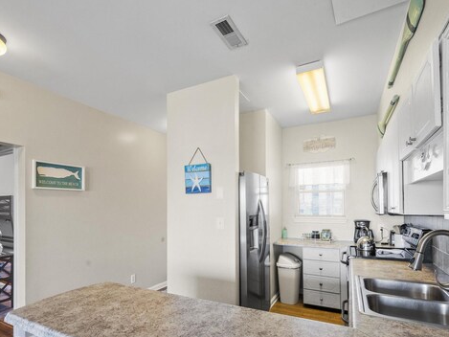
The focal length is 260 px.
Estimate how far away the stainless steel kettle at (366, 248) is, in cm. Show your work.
Endpoints: (365, 236), (365, 257)
True size ~ 22.0 cm
Size in the image = 257 - 236 = 21 px
Distance = focal length * true size / size in the image = 260 * 22.0 / 21 = 272.4 cm
